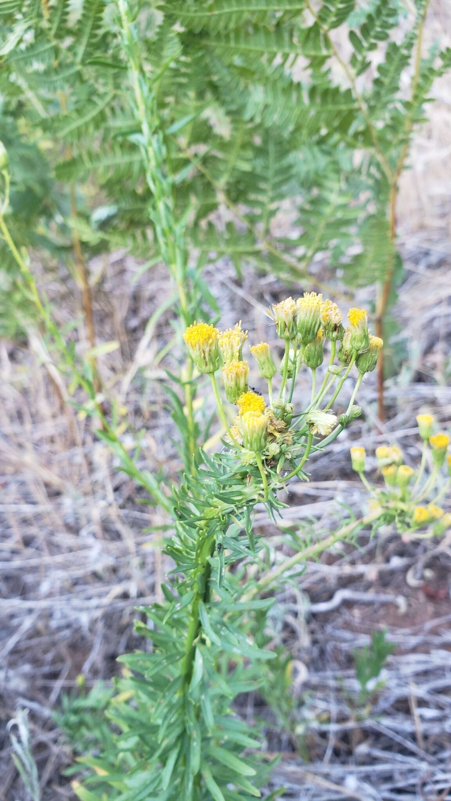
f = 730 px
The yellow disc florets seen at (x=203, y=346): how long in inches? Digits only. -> 0.5
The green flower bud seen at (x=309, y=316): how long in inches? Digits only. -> 0.5
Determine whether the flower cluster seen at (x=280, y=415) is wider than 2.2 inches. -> no
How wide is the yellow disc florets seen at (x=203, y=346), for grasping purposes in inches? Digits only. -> 0.3
